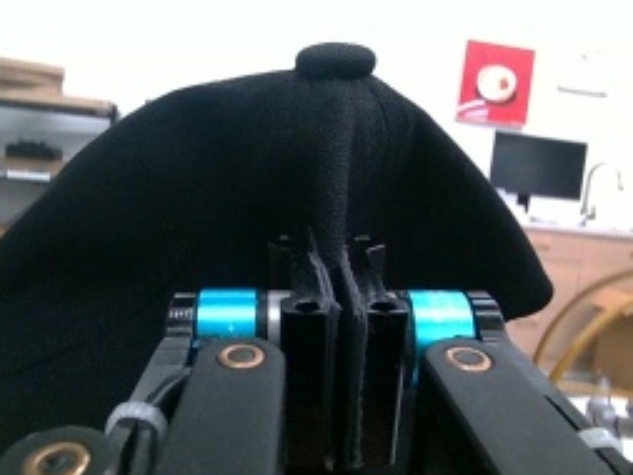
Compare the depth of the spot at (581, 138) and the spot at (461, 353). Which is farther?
the spot at (581, 138)

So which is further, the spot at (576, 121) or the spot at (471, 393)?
the spot at (576, 121)

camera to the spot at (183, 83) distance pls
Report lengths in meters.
about 3.11 m

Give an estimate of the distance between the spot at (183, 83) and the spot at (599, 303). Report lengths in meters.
about 2.71 m

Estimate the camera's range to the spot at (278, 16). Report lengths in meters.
about 3.18 m

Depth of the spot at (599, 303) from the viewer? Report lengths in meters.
about 3.26 m

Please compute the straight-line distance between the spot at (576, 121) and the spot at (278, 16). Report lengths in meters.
about 2.07 m

